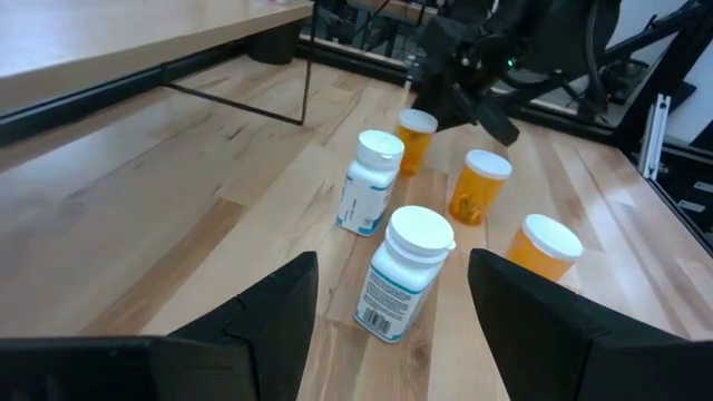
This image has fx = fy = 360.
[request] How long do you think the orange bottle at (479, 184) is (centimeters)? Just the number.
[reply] 7.6
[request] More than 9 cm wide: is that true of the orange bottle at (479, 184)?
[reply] no
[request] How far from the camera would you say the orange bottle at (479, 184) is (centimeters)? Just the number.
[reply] 34.7
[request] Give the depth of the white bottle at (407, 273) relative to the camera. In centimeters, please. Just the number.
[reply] 21.2
